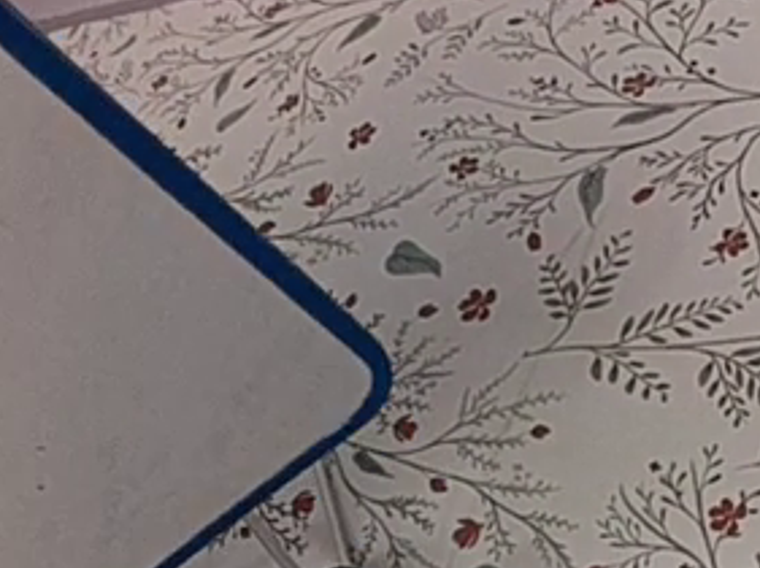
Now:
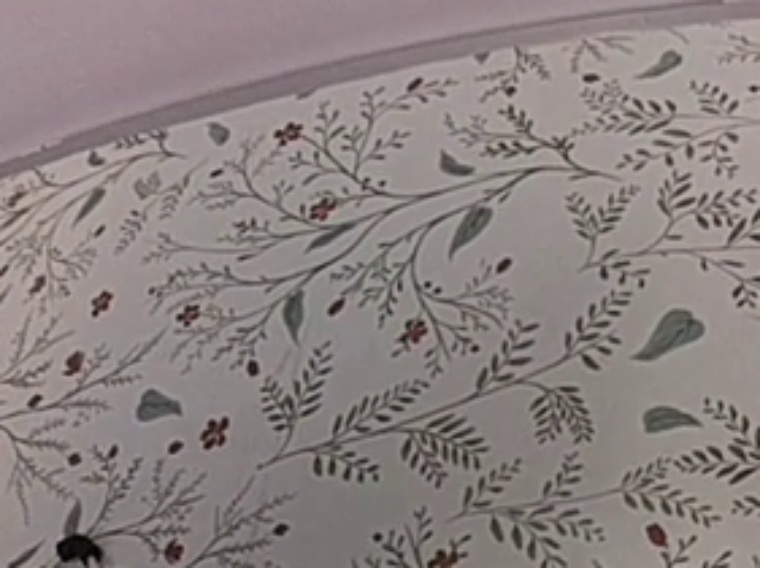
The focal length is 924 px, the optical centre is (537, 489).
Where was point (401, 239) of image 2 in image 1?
[728, 136]
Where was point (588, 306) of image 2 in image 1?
out of view
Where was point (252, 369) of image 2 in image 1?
[534, 242]
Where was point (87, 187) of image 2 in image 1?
[360, 11]
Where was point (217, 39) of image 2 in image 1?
out of view
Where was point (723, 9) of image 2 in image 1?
out of view
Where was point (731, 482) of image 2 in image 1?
out of view
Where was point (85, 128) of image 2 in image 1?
out of view
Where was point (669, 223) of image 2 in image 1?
out of view
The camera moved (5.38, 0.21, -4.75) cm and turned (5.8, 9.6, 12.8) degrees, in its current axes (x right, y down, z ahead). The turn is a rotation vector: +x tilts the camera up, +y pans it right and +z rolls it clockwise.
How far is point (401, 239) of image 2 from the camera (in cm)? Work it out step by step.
Same point in image 1: (728, 136)
Lens distortion: too large to triangulate
Estimated depth ≈ 43.6 cm
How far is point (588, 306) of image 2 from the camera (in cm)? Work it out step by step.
Same point in image 1: out of view, so can't triangulate
Estimated depth ≈ 39.1 cm
